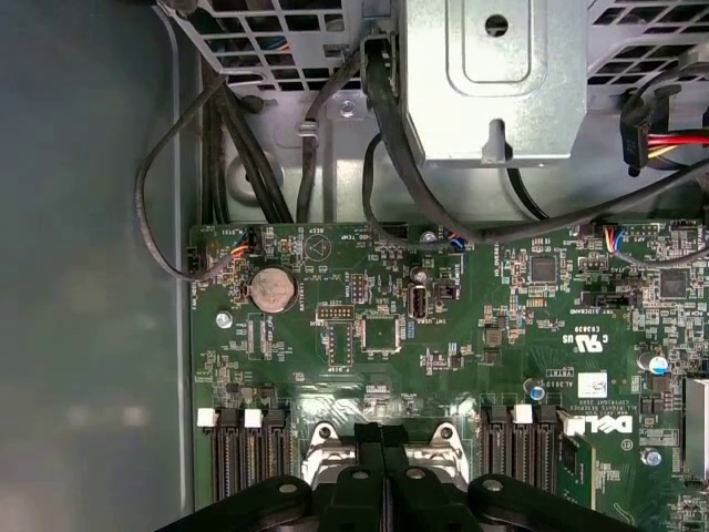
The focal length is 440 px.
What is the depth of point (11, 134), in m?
0.11
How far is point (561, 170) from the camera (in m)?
0.21
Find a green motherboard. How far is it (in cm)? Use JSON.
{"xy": [557, 354], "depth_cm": 19.9}
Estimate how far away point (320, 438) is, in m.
0.20
